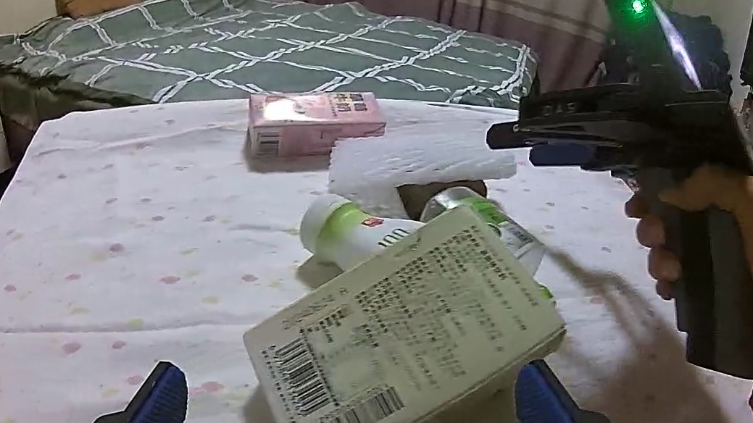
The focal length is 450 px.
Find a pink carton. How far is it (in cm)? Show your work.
Pixel: (313, 122)
Edge pixels: (247, 127), (386, 125)
Size in the image = √((386 - 247)² + (127 - 125)²) = 139 px
Physical size ≈ 12.4 cm
Distance = focal length × physical size / size in the image = 450 × 12.4 / 139 = 40.1 cm
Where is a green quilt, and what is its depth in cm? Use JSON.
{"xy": [277, 49], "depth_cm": 139.6}
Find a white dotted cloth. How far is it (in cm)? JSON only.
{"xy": [117, 281], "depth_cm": 25.1}
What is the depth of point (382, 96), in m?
1.025
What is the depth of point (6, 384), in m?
0.180
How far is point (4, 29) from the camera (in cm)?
140.0
